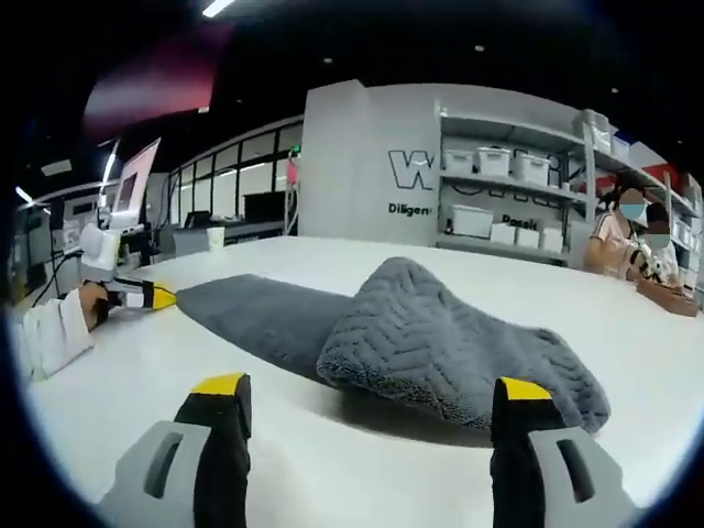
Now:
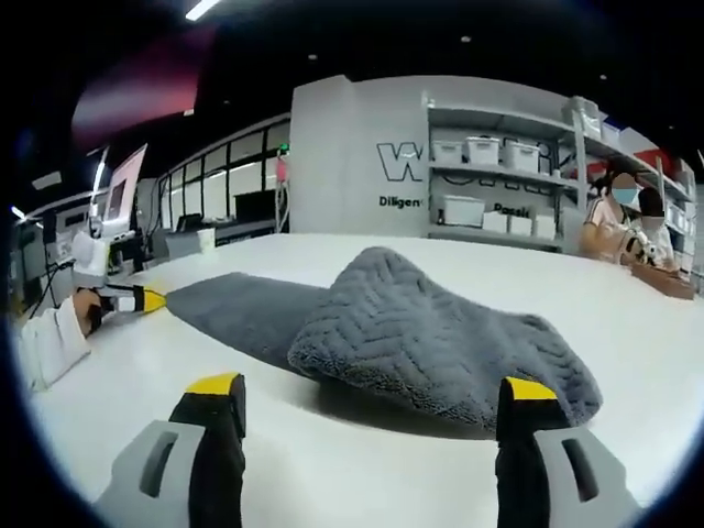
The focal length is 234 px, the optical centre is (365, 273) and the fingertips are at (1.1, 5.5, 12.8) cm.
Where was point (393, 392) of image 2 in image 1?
[424, 403]
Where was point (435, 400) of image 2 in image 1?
[463, 410]
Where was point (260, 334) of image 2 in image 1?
[279, 341]
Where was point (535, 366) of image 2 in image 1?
[549, 379]
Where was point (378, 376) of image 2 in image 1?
[411, 388]
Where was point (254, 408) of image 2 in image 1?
[269, 414]
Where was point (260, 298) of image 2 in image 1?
[278, 303]
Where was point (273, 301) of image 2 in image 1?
[291, 307]
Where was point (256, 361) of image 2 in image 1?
[276, 368]
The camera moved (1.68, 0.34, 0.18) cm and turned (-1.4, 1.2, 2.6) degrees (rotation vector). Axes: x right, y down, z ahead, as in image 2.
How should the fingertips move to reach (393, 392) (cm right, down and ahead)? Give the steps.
Match in image 1: (424, 403)
Lens distortion: too large to triangulate
Estimated depth ≈ 13.5 cm
Right of the camera ≈ 1.8 cm
Down from the camera ≈ 7.6 cm
From the fingertips = (right, down, depth) - fingertips = (1.8, 7.6, 13.5) - (1.1, 5.5, 12.8) = (0.7, 2.1, 0.7) cm
Would the fingertips close on that exact spot? no
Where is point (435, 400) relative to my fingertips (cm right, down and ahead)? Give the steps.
Match in image 1: (463, 410)
Lens distortion: too large to triangulate
Estimated depth ≈ 12.5 cm
Right of the camera ≈ 4.4 cm
Down from the camera ≈ 7.9 cm
From the fingertips = (right, down, depth) - fingertips = (4.4, 7.9, 12.5) - (1.1, 5.5, 12.8) = (3.3, 2.4, -0.3) cm
Would the fingertips close on that exact spot? no
